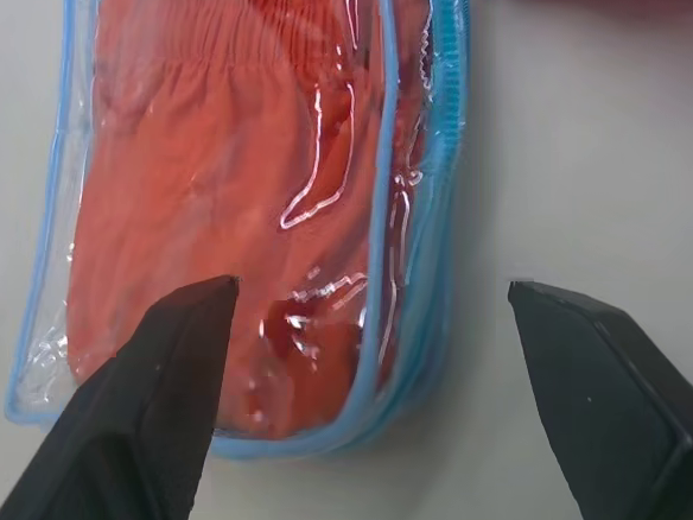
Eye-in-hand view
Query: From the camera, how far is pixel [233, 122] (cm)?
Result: 14 centimetres
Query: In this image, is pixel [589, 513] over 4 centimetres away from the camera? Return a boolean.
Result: True
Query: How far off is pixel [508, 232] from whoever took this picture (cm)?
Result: 12 centimetres
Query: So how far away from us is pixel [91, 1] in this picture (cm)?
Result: 18 centimetres
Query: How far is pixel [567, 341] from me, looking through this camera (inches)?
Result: 3 inches
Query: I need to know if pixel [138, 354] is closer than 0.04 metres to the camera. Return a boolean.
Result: False
